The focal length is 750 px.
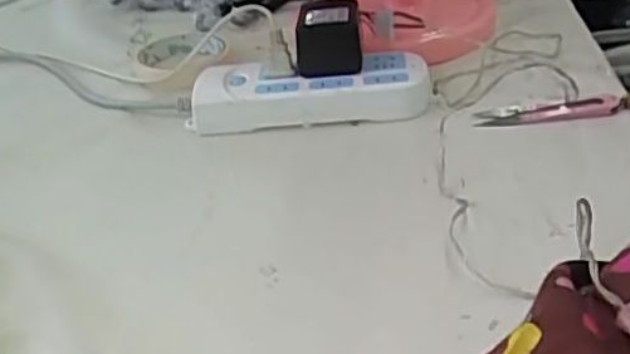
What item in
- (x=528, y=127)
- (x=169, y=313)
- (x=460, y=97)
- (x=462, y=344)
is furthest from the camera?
(x=460, y=97)

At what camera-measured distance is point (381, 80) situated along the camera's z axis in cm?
56.9

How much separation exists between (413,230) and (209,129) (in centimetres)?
20.5

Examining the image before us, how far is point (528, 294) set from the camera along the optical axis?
39.2cm

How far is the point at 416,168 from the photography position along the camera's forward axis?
1.672ft

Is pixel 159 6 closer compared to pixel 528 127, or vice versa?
pixel 528 127

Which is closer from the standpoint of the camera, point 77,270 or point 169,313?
point 169,313

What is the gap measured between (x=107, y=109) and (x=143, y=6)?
27.2cm

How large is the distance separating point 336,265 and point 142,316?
11.2cm

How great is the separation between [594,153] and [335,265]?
202 millimetres

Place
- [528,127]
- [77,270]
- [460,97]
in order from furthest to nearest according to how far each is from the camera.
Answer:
[460,97], [528,127], [77,270]

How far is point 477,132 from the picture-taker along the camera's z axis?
0.540 metres

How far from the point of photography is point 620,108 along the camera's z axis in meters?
0.532

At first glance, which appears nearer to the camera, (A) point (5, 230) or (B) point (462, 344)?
(B) point (462, 344)

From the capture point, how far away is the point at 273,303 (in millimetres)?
416

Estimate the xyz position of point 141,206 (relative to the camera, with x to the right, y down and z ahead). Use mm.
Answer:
(-120, 20, 521)

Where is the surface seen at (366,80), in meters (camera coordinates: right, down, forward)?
(0.040, -0.074, 0.575)

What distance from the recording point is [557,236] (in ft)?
1.410

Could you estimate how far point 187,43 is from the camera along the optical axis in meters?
0.731

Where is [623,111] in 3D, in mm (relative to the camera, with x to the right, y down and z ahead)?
(220, -47, 530)

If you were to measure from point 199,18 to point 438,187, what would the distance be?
0.406m

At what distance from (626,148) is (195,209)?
0.293 m

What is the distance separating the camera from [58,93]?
68.0 cm
